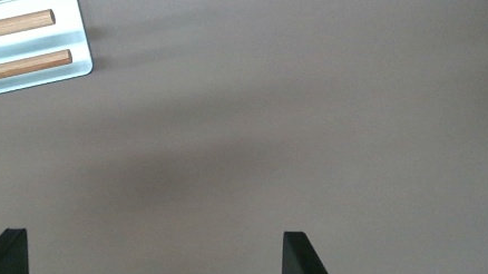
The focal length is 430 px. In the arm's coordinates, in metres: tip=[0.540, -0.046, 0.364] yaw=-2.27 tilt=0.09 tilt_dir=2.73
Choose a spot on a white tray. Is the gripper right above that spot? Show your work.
White tray: at (67, 35)
Going straight down, the gripper lands at: (168, 75)
Gap right in the image ≈ -0.119 m
Gap up in the image ≈ 0.053 m
Image right, in the arm's axes = (cos(yaw), sin(yaw)) = (cos(-2.27), sin(-2.27)) = (-0.644, -0.765)
Image up, in the arm's axes = (-sin(yaw), cos(yaw)) = (0.765, -0.644)
Move = gap right × image right + gap up × image up = -0.119 × (-0.644, -0.765) + 0.053 × (0.765, -0.644) = (0.117, 0.057) m
New position = tip + move = (0.540, -0.046) + (0.117, 0.057) = (0.657, 0.011) m
Length of the move = √(0.117² + 0.057²) = 0.130 m
Lined up (within 0.02 m)? 0.130 ≥ 0.02, so no
